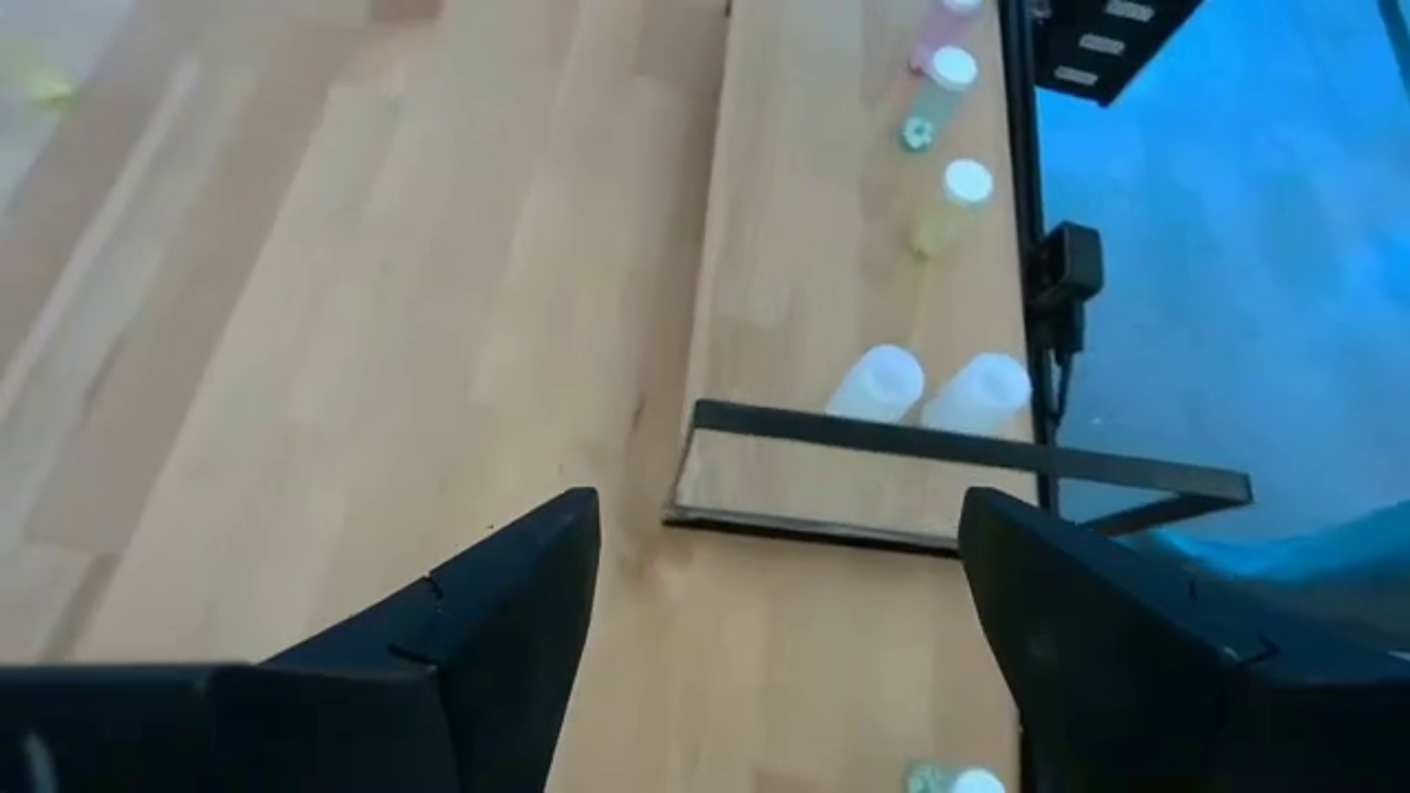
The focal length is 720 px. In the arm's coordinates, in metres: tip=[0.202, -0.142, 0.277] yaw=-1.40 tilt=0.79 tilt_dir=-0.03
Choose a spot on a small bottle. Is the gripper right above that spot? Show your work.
Small bottle: at (877, 393)
Spot straight below the gripper: (622, 662)
Gap right in the image: about 0.101 m
Gap up in the image: about 0.111 m
Image right, in the arm's axes = (cos(yaw), sin(yaw)) = (cos(-1.40), sin(-1.40)) = (0.170, -0.985)
Image up, in the arm's axes = (-sin(yaw), cos(yaw)) = (0.985, 0.170)
Move = gap right * image right + gap up * image up = 0.101 * (0.170, -0.985) + 0.111 * (0.985, 0.170) = (0.127, -0.081) m
Target = tip + move = (0.202, -0.142) + (0.127, -0.081) = (0.329, -0.223) m
Distance to move = sqrt(0.127^2 + (-0.081)^2) = 0.151 m
Lined up (within 0.02 m)? 0.151 >= 0.02, so no
